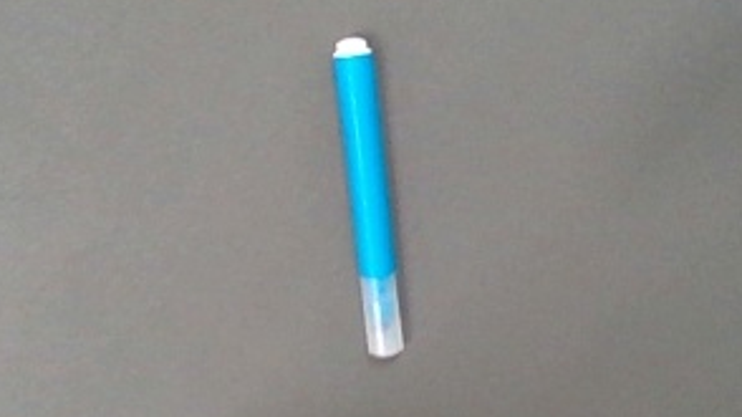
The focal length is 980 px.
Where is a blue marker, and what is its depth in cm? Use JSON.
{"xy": [352, 59], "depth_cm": 39.2}
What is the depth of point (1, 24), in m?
0.394
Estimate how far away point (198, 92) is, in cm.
40.4
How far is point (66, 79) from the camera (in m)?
0.401
